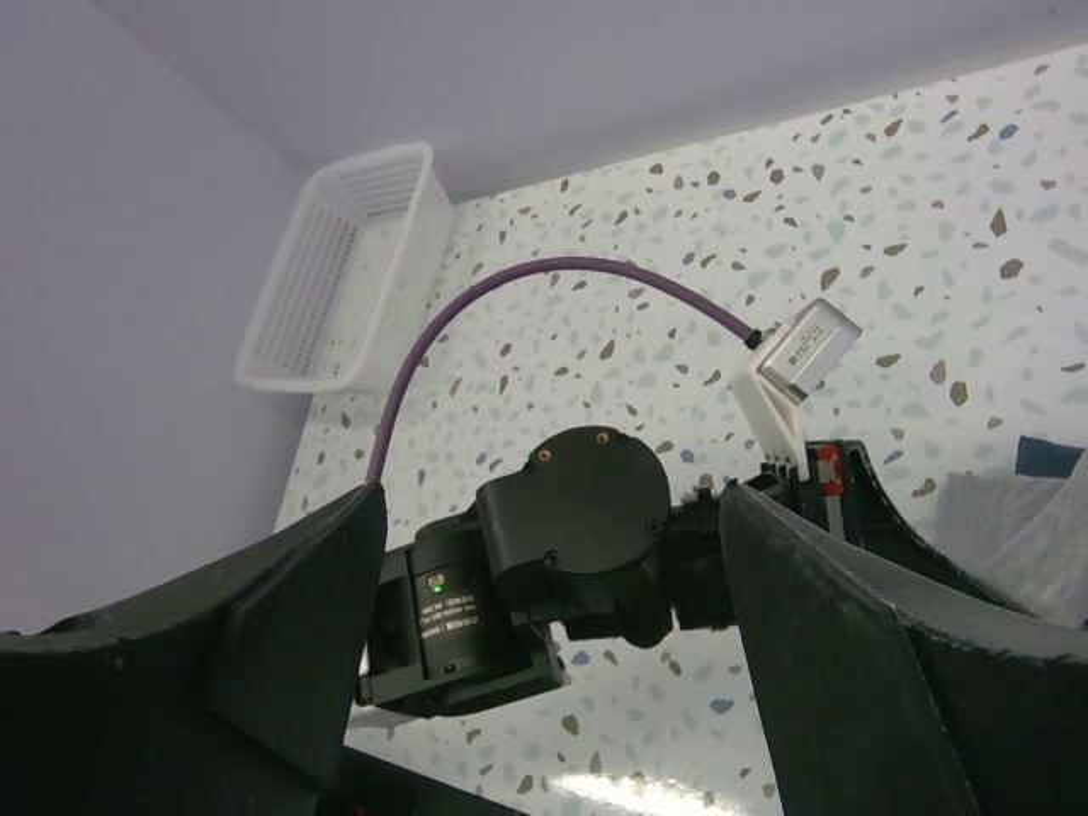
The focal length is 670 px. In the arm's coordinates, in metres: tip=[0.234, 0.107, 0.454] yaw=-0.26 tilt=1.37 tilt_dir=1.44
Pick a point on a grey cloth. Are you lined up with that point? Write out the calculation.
Grey cloth: pixel (998, 522)
Going straight down, the gripper lands at: (876, 670)
Offset right in the image ≈ 0.100 m
Offset up in the image ≈ 0.087 m
Image right, in the arm's axes = (cos(yaw), sin(yaw)) = (cos(-0.26), sin(-0.26)) = (0.966, -0.257)
Image up, in the arm's axes = (-sin(yaw), cos(yaw)) = (0.257, 0.966)
Move = offset right × image right + offset up × image up = 0.100 × (0.966, -0.257) + 0.087 × (0.257, 0.966) = (0.119, 0.058) m
Target = tip + move = (0.234, 0.107) + (0.119, 0.058) = (0.353, 0.165) m
Length of the move = √(0.119² + 0.058²) = 0.132 m
Lined up (within 0.02 m)? 0.132 ≥ 0.02, so no
